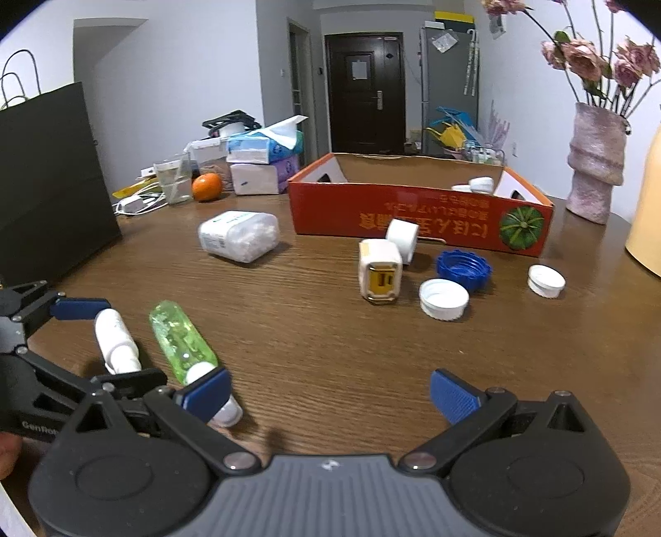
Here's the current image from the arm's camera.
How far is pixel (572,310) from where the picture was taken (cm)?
24 centimeters
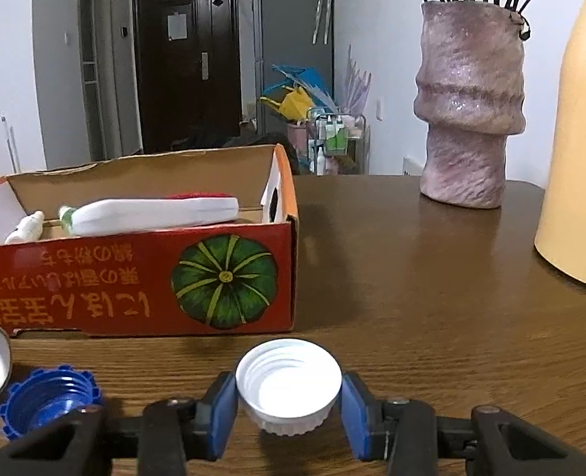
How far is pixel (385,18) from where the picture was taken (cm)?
155 centimeters
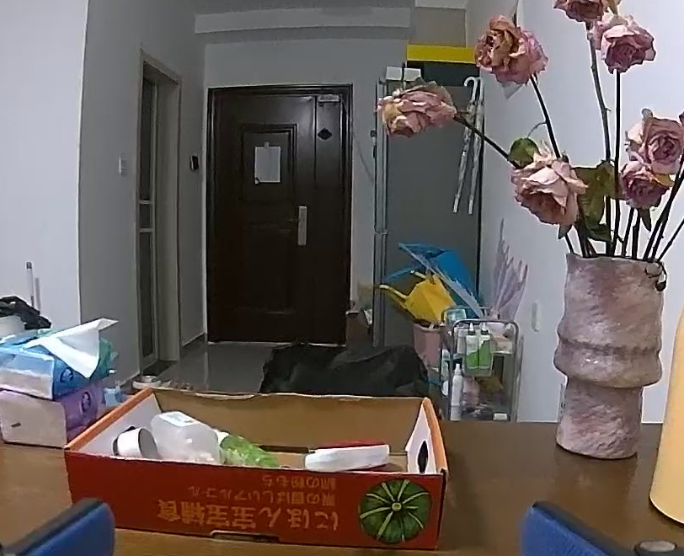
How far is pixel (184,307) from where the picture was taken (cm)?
463 centimeters
